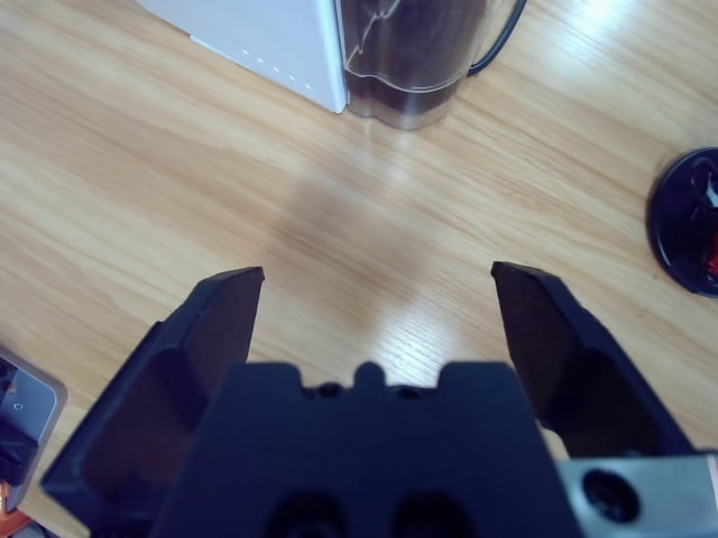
(1) Give the depth of the spot at (47, 294) relative to the camera.
Solution: 9 inches
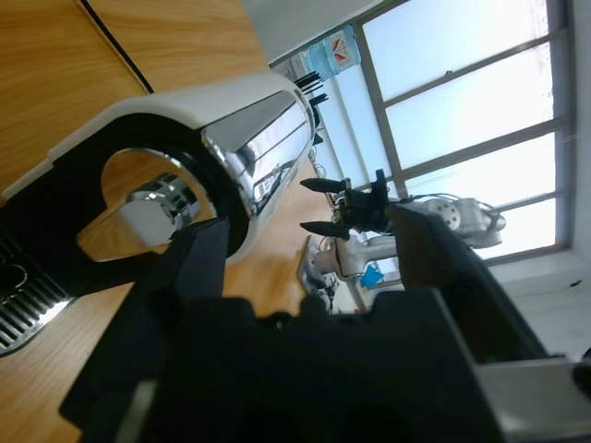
(2) Give the depth of the spot at (550, 28) relative to the camera.
Solution: 82 inches
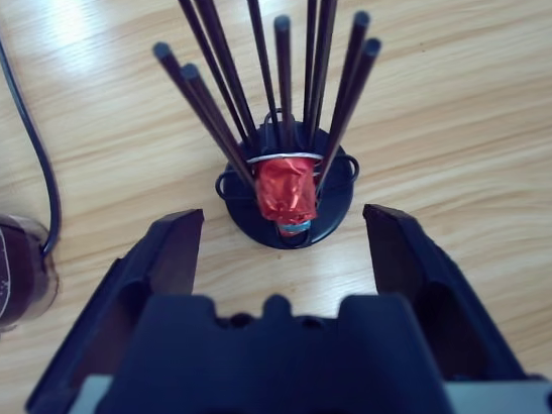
(3) Give the depth of the spot at (420, 56) relative to the camera.
Solution: 11 inches
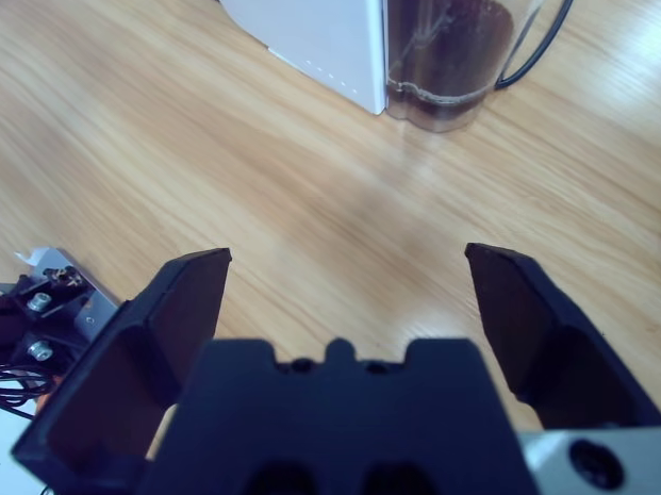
(4) Give the depth of the spot at (573, 333) relative to the camera.
Solution: 3 inches
